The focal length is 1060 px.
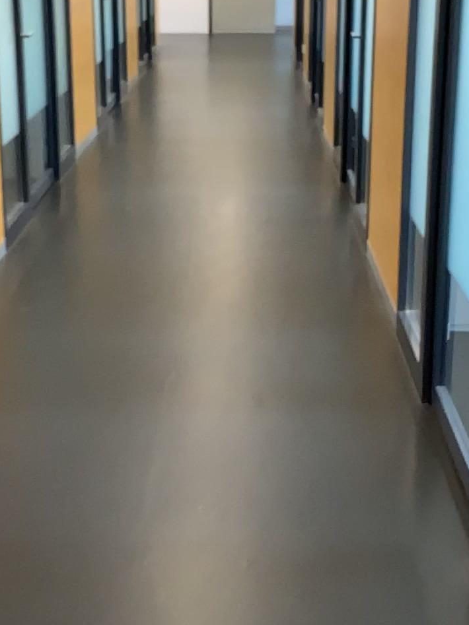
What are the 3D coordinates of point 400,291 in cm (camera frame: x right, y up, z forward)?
(65, 9, 419)

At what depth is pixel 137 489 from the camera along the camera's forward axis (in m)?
3.11

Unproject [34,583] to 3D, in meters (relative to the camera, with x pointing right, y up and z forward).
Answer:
(-0.49, -0.66, 2.70)

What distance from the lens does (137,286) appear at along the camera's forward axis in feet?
15.6

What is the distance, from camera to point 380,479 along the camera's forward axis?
3182 mm

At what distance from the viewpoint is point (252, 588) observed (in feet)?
8.79

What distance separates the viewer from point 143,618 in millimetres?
2577

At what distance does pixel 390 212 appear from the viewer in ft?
14.0

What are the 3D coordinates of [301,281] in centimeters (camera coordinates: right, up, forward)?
(30, 14, 483)

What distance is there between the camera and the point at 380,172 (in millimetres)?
4415

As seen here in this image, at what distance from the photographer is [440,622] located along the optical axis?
8.41 ft

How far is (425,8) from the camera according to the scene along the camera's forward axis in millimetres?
3732
